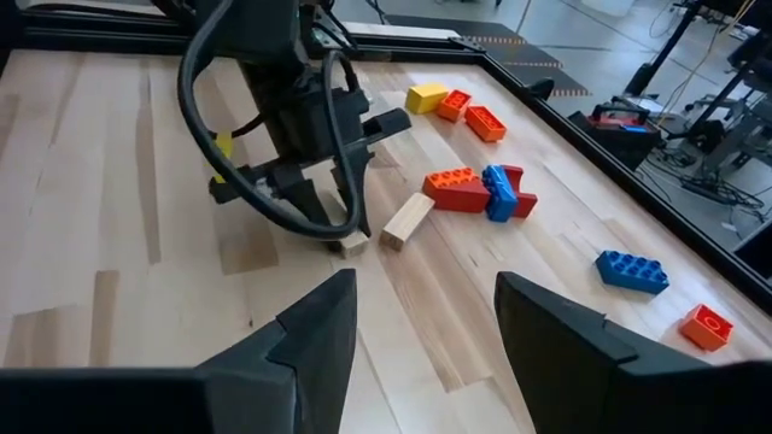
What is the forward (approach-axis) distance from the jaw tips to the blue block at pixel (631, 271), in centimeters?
26.3 centimeters.

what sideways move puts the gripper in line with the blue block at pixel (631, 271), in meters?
Right: 0.236 meters.

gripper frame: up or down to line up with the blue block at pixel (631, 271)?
Down.

